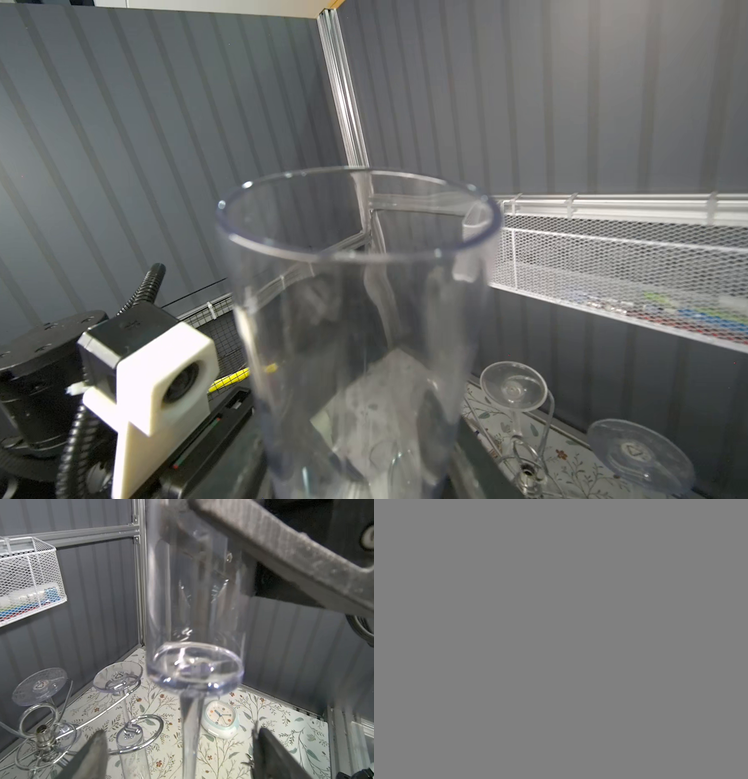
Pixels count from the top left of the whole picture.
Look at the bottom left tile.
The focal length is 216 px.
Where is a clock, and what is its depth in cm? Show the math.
Position in the image: (219, 718)
Opposite edges: (216, 737), (225, 702)
Span in the image = sqrt((225 - 216)**2 + (737 - 702)**2) = 36 px
True span ~ 9.7 cm
Distance = focal length * true span / span in the image = 216 * 9.7 / 36 = 58.2 cm
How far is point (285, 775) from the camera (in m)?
0.066
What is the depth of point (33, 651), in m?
0.570
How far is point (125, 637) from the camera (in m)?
0.895
